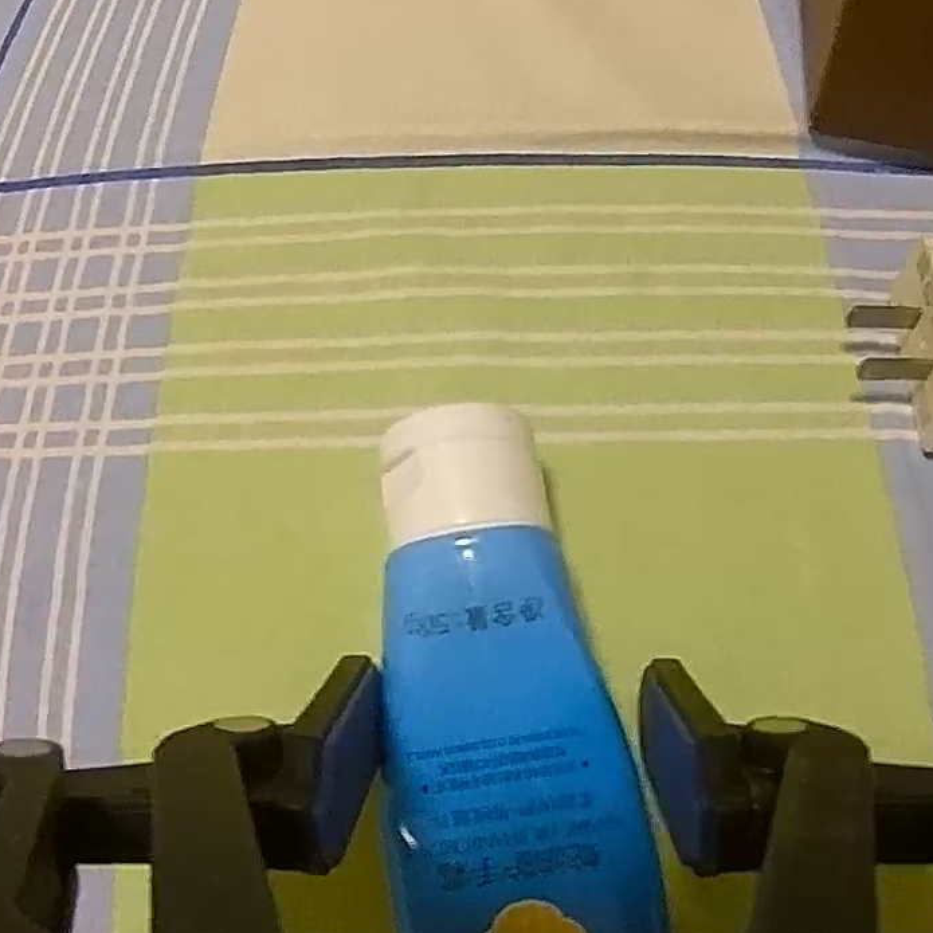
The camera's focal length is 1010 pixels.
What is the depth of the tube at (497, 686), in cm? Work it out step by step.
Physical span ≈ 3.2 cm
Endpoints: (383, 703), (601, 671)
Apparent span = sqrt((601 - 383)^2 + (703 - 671)^2) = 220 px
Depth = focal length * physical span / apparent span = 1010 * 3.2 / 220 = 14.7 cm
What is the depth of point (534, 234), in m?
0.22
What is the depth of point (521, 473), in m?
0.16
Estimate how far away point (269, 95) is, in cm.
23.8
